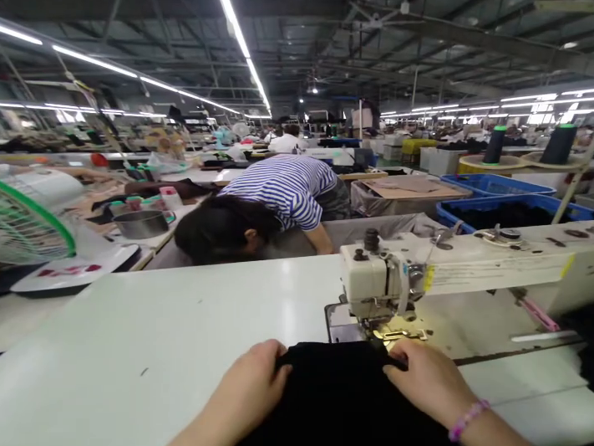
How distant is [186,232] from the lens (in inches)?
28.72

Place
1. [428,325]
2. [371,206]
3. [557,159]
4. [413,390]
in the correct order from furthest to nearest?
[371,206] → [557,159] → [428,325] → [413,390]

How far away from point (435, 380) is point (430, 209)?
1.26m

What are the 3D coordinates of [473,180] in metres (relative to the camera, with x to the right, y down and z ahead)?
(1.412, -0.467, 1.843)

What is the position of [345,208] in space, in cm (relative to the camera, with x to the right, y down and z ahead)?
(22.6, -8.9, 119.6)

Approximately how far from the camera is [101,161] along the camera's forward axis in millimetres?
2190

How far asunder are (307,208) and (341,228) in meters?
0.26

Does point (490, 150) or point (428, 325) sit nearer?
point (428, 325)

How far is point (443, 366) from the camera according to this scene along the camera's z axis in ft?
0.87

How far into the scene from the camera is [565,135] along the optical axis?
1.509 feet

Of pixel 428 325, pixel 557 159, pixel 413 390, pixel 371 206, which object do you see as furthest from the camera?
pixel 371 206

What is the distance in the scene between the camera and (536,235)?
12.07 inches

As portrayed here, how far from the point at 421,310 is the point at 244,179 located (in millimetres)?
710

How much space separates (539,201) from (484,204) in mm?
540

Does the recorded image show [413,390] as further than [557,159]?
No

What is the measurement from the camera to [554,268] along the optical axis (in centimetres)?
28.5

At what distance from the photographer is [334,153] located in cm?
191.3

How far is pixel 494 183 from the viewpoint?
71.68 inches

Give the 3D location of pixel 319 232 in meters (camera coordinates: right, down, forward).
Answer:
(0.082, 0.044, 0.915)

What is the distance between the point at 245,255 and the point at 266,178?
12.42 inches

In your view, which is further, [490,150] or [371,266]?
[490,150]

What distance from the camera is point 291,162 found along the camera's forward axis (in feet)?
3.22

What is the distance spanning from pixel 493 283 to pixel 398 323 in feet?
0.65
